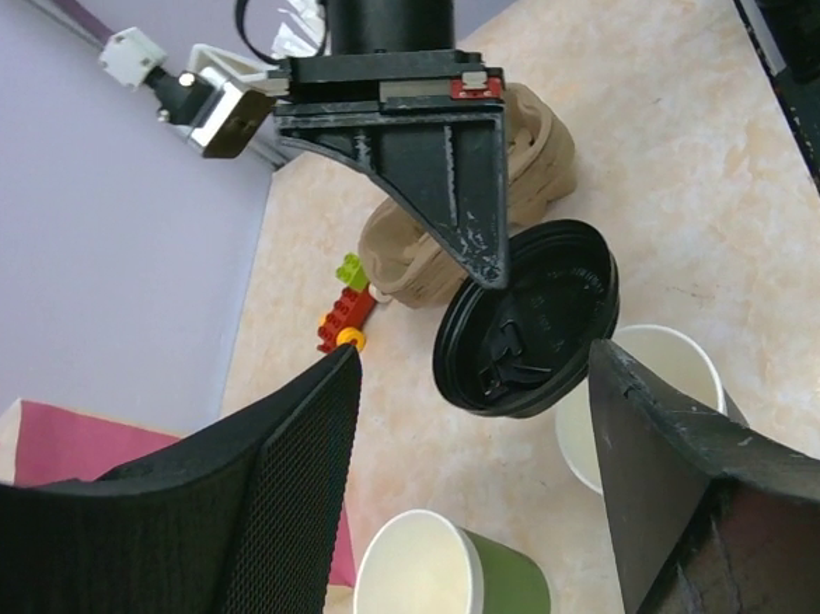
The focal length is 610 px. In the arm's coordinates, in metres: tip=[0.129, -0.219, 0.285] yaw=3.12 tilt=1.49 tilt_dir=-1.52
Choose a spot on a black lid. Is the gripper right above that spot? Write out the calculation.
Black lid: pixel (519, 330)
Spot straight below the gripper: (804, 533)
Error right in the image ≈ -0.048 m
Error up in the image ≈ 0.061 m
Image right, in the arm's axes = (cos(yaw), sin(yaw)) = (cos(3.12), sin(3.12)) = (-1.000, 0.022)
Image up, in the arm's axes = (-sin(yaw), cos(yaw)) = (-0.022, -1.000)
Move = error right × image right + error up × image up = -0.048 × (-1.000, 0.022) + 0.061 × (-0.022, -1.000) = (0.047, -0.062) m
New position = tip + move = (0.129, -0.219) + (0.047, -0.062) = (0.176, -0.281) m
Distance to move = √(0.047² + (-0.062)²) = 0.078 m
Lined up (within 0.02 m)? 0.078 ≥ 0.02, so no
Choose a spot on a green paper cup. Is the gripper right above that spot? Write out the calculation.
Green paper cup: pixel (436, 571)
Spot straight below the gripper: (804, 533)
Error right in the image ≈ -0.172 m
Error up in the image ≈ -0.015 m
Image right, in the arm's axes = (cos(yaw), sin(yaw)) = (cos(3.12), sin(3.12)) = (-1.000, 0.022)
Image up, in the arm's axes = (-sin(yaw), cos(yaw)) = (-0.022, -1.000)
Move = error right × image right + error up × image up = -0.172 × (-1.000, 0.022) + (-0.015) × (-0.022, -1.000) = (0.172, 0.011) m
New position = tip + move = (0.129, -0.219) + (0.172, 0.011) = (0.301, -0.208) m
Distance to move = √(0.172² + 0.011²) = 0.172 m
Lined up (within 0.02 m)? 0.172 ≥ 0.02, so no
